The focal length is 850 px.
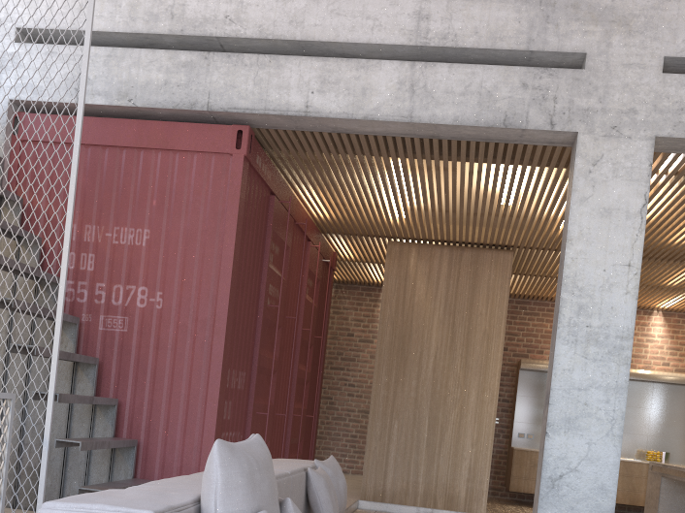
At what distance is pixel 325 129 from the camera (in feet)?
22.4

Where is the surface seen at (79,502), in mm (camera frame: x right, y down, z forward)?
(-703, 648, 2185)

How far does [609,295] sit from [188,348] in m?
3.12

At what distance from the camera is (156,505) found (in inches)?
88.6

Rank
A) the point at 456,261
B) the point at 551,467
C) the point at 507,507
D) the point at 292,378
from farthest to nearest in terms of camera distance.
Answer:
the point at 507,507 → the point at 456,261 → the point at 292,378 → the point at 551,467

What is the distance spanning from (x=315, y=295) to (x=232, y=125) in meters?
3.79

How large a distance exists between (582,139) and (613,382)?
173 centimetres

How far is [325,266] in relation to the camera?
10.9 meters

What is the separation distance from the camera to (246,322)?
7.17 meters

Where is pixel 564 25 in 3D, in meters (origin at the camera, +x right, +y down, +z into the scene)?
(1.57, -1.60, 6.45)

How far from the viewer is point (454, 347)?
9.97 meters

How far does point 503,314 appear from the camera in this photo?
9976 mm

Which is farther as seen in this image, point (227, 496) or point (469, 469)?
point (469, 469)

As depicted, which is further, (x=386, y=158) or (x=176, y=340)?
(x=386, y=158)

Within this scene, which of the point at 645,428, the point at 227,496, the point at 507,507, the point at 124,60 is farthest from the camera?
the point at 645,428

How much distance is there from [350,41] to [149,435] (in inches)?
130

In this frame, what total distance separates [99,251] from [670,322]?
32.5 feet

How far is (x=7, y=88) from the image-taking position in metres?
6.96

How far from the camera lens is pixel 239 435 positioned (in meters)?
7.13

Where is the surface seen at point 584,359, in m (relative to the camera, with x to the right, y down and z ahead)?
(1.70, 0.72, 5.97)

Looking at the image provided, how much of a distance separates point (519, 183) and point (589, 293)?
185 centimetres

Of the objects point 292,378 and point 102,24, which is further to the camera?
point 292,378

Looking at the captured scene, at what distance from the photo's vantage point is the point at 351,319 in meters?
14.2
